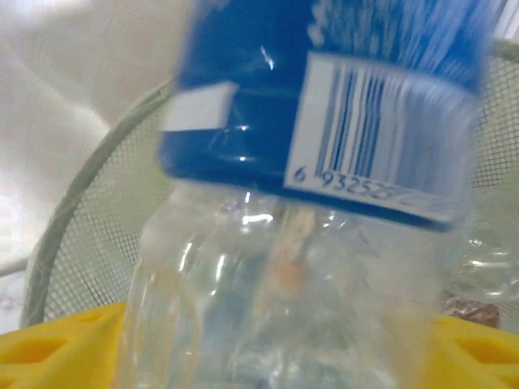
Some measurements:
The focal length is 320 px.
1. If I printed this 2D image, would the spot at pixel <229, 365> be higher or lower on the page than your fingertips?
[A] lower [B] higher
A
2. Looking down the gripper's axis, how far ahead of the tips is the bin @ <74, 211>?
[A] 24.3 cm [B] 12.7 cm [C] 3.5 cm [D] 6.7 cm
D
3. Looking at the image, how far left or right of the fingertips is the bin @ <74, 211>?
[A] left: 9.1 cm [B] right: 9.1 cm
A
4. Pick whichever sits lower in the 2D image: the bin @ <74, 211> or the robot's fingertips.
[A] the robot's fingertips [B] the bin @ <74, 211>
A
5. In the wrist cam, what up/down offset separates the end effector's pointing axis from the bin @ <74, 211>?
up: 0.1 cm
